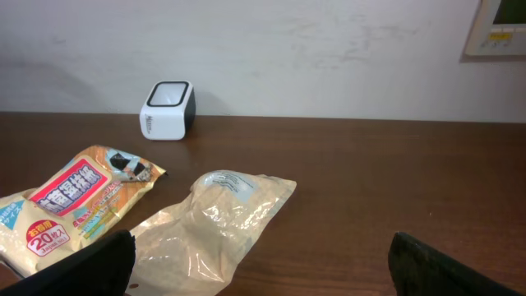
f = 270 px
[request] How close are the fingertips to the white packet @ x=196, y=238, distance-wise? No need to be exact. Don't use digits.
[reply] nineteen centimetres
